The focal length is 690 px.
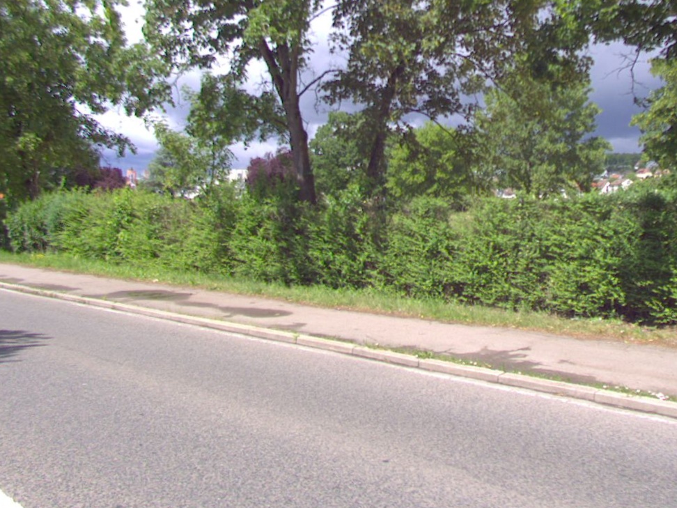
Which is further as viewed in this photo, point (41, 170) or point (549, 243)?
point (41, 170)

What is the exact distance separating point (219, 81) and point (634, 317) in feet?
39.5

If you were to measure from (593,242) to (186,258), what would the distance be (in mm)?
11133

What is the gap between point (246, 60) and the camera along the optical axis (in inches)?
643

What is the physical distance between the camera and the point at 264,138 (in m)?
18.8

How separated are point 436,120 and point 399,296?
517cm

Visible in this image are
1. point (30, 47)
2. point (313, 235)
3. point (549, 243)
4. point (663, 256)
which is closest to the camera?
point (663, 256)

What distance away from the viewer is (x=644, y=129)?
36.8 m

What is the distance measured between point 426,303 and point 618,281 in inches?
128

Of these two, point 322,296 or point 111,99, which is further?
point 111,99

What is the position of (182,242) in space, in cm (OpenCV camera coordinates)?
(-388, -30, 1809)

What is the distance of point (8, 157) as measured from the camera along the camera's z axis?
28.2 meters

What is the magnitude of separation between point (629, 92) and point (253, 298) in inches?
306

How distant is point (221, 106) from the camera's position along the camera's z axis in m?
17.2

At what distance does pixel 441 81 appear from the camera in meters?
16.4

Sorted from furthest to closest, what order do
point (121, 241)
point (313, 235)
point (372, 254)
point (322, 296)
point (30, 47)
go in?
point (30, 47)
point (121, 241)
point (313, 235)
point (372, 254)
point (322, 296)

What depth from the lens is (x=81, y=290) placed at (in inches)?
588

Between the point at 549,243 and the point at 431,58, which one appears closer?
the point at 549,243

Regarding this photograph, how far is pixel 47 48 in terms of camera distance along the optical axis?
31190mm

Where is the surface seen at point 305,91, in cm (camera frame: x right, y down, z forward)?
(-74, -363, 1588)

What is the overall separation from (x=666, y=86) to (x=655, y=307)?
31.3 m

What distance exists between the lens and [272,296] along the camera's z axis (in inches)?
518

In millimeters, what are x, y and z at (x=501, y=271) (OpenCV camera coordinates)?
(2621, 276, 11006)
